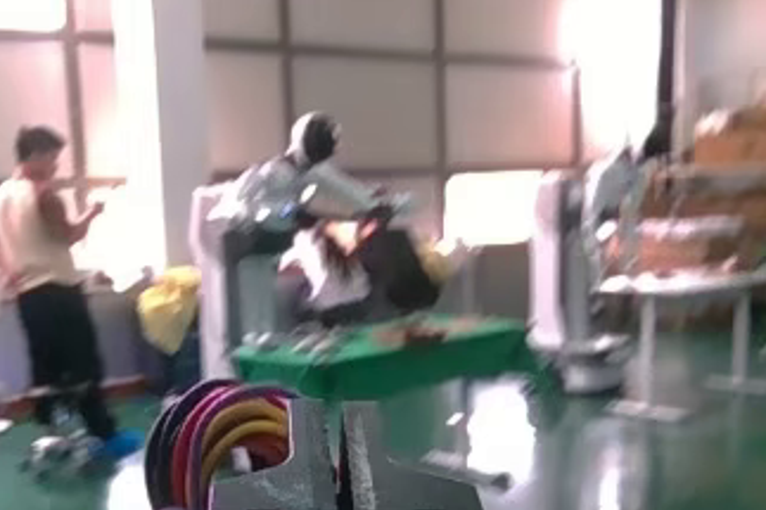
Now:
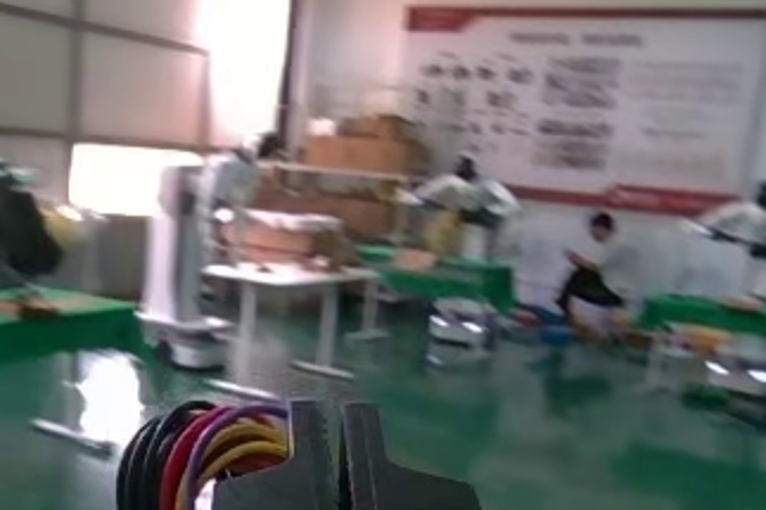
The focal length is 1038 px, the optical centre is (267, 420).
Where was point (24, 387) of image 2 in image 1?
[414, 422]
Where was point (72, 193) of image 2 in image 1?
[447, 226]
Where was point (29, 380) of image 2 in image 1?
[419, 414]
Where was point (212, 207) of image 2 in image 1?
[595, 220]
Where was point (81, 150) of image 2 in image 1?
[454, 181]
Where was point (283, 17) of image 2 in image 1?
[656, 13]
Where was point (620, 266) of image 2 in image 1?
out of view
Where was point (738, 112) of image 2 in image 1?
out of view
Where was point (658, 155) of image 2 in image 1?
out of view
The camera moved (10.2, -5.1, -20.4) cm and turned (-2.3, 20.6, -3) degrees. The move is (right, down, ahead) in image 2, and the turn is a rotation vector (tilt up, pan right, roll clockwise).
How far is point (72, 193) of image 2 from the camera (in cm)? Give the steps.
In image 1: (447, 226)
Lens distortion: small
Without the rotation = (447, 226) rotated by (2.3, -20.6, 3) degrees = (81, 182)
Disparity in y = 182 - 193 = -11 px
Pixels from centre = 182 - 420 = -238 px
Depth = (focal length * move down - pixels from centre * move ahead) / disparity = (1038 * (-5.1) - (-238) * (-20.4)) / (-11) = (-5293.8 - 4855.2) / (-11) = -10149 / (-11) = 922.6 cm
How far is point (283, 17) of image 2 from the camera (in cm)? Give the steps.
In image 1: (656, 13)
Lens distortion: small
Without the rotation = (656, 13) rotated by (2.3, -20.6, 3) degrees = (289, 4)
Disparity in y = 4 - 17 = -13 px
Pixels from centre = 4 - 420 = -416 px
Depth = (focal length * move down - pixels from centre * move ahead) / disparity = (1038 * (-5.1) - (-416) * (-20.4)) / (-13) = (-5293.8 - 8486.4) / (-13) = -13780.2 / (-13) = 1060.0 cm
